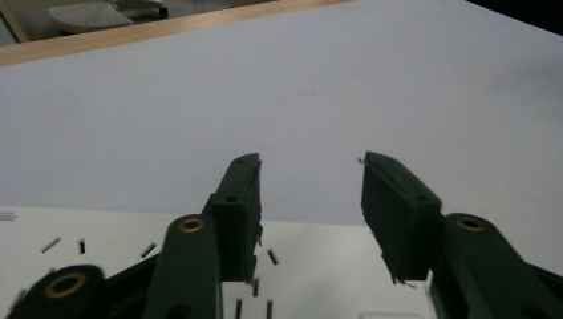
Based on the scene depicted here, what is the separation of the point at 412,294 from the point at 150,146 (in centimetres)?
19.0

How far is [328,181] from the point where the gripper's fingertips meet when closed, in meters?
0.091

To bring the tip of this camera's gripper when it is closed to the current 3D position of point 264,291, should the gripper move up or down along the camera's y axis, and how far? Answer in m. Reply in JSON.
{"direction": "down", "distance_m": 0.049}

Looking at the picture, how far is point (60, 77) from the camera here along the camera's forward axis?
263mm

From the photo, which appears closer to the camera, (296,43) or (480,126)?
(480,126)

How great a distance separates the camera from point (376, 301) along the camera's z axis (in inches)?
4.88

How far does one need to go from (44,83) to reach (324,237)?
0.923ft

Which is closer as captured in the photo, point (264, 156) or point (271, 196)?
point (271, 196)

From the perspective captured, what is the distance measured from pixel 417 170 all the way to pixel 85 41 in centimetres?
39.1

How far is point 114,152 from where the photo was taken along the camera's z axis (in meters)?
0.206

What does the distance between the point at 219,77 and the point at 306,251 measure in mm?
205

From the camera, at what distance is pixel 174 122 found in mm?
232

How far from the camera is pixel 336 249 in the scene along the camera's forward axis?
139 millimetres

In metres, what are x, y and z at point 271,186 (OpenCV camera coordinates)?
(-0.007, 0.018, 0.195)

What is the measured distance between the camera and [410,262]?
0.248 feet

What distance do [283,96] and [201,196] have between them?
128mm

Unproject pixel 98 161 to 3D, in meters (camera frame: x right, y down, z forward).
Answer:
(-0.127, 0.001, 0.200)

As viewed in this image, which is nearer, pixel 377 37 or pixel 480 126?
pixel 480 126

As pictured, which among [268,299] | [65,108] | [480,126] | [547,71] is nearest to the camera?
[268,299]

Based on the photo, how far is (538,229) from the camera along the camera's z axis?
18.6 cm

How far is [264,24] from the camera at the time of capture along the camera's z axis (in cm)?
37.8

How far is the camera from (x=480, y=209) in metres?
0.194

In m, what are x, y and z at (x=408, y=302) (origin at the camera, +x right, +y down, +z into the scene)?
(0.055, 0.062, 0.124)

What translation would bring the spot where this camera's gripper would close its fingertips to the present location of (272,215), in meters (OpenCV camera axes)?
(-0.015, 0.027, 0.066)

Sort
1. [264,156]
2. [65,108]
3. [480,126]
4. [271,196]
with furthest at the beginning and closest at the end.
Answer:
[480,126] > [65,108] > [264,156] > [271,196]

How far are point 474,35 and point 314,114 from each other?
0.319 metres

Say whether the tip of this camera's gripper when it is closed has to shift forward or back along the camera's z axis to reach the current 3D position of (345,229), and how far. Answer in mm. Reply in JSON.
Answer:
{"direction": "forward", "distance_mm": 34}
